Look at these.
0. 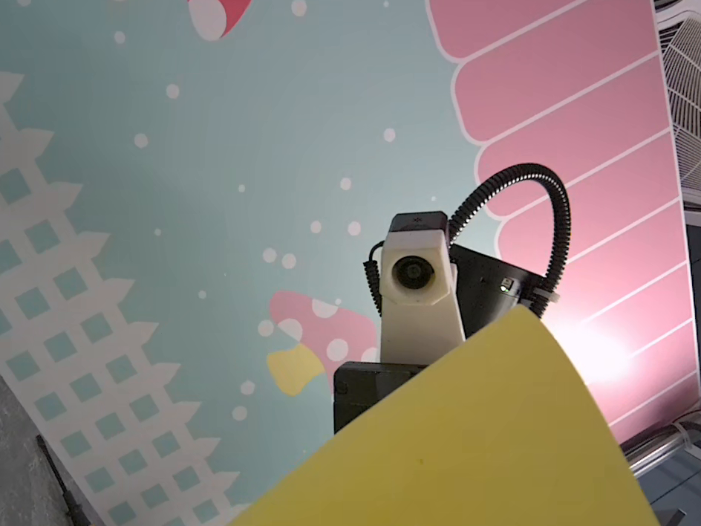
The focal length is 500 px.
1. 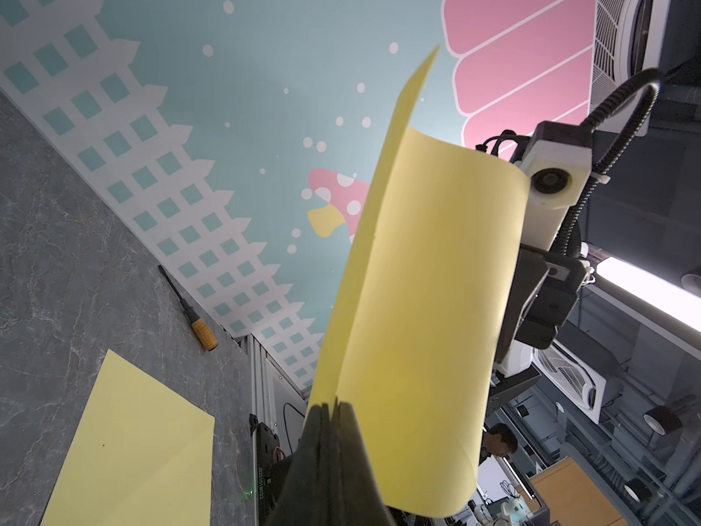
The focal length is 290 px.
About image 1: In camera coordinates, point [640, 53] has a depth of 155.6 centimeters.
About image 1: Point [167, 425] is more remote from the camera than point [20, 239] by 7.7 centimeters.
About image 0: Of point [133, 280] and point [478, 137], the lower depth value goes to point [133, 280].
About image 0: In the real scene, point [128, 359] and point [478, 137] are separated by 53.6 centimeters, point to point.
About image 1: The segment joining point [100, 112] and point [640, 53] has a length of 227.6 centimeters.
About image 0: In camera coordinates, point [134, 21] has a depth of 53.4 centimeters.
